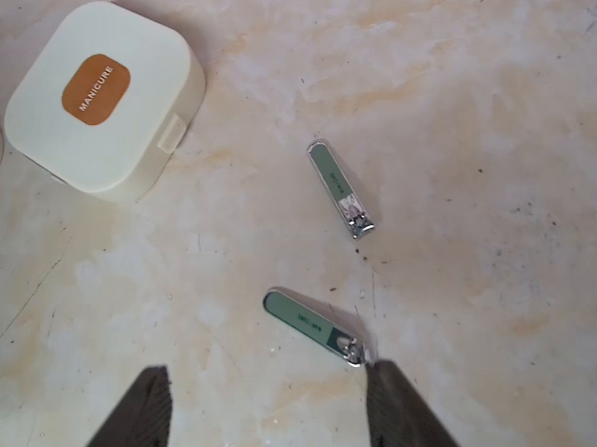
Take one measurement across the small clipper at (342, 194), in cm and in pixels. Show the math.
True size: about 5.8 cm
Edge pixels: (312, 143), (365, 234)
Size in the image = sqrt((365 - 312)^2 + (234 - 143)^2) = 105 px
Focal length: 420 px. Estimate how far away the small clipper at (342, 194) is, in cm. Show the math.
Distance = focal length * true size / size in the image = 420 * 5.8 / 105 = 23.2 cm
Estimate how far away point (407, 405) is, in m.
0.083
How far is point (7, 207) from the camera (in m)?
0.284
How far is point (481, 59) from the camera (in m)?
0.246
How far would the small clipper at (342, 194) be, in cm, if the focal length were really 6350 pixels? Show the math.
Distance = focal length * true size / size in the image = 6350 * 5.8 / 105 = 350.8 cm
